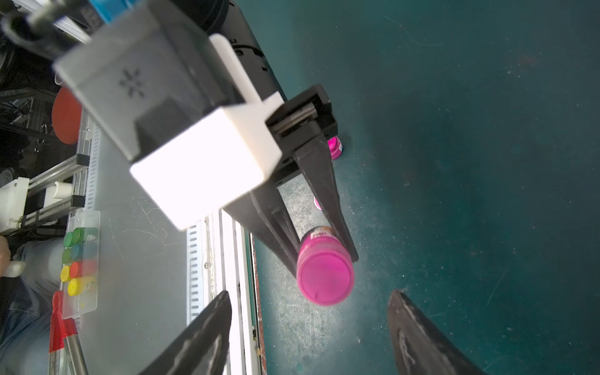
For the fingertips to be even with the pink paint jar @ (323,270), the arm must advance 2 cm.
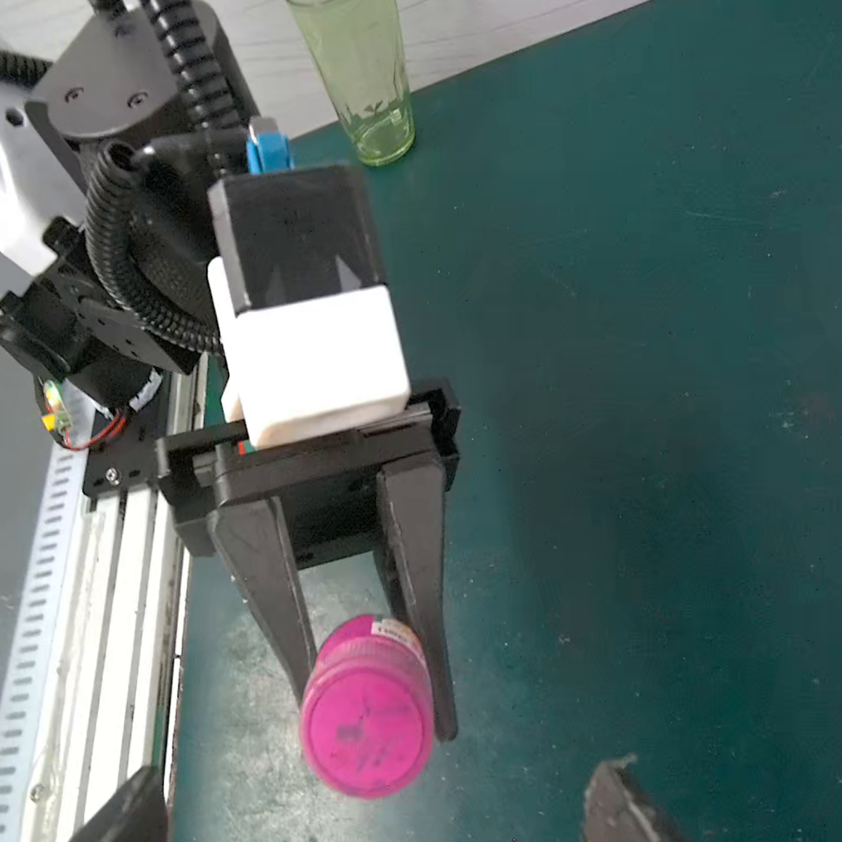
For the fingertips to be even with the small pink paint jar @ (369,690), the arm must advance 4 cm.
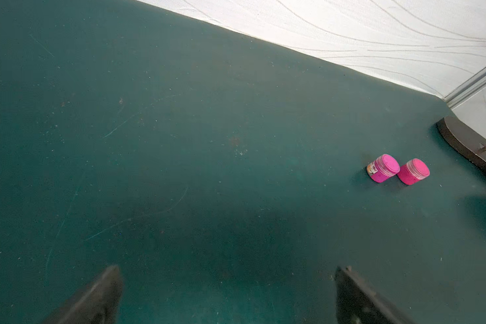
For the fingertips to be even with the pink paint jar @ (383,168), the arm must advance 24 cm.
